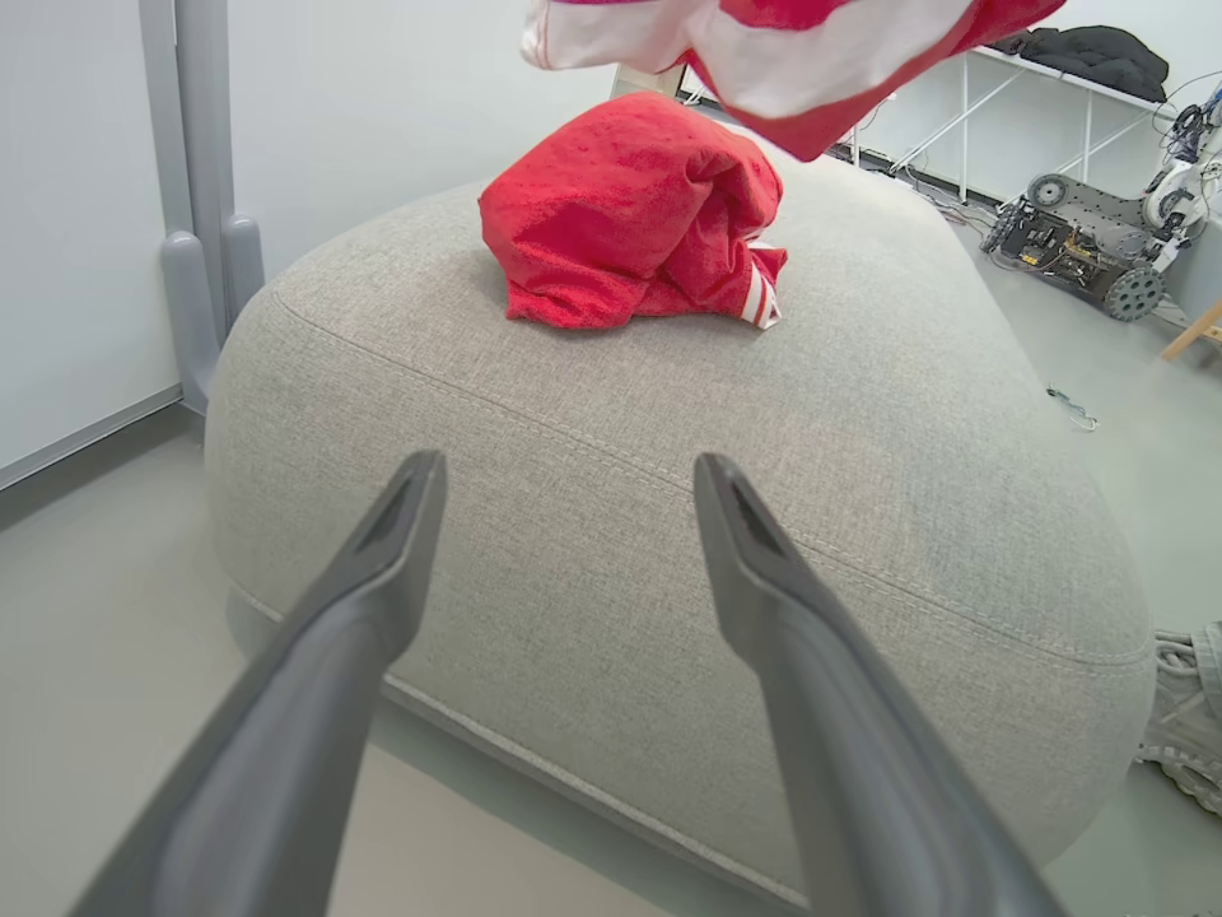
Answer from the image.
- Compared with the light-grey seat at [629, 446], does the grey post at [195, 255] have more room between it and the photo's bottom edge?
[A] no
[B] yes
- [B]
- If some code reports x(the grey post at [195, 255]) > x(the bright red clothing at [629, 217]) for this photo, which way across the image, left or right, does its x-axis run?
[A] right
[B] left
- [B]
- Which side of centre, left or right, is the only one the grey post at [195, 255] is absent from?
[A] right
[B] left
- [A]
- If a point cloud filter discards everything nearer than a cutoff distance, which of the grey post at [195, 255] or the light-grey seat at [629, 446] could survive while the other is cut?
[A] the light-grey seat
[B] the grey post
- [B]
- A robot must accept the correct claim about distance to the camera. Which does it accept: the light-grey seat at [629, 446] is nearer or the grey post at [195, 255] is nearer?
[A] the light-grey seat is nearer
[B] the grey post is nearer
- [A]
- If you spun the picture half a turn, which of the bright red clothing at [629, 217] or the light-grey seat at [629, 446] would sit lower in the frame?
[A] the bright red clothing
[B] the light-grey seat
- [A]
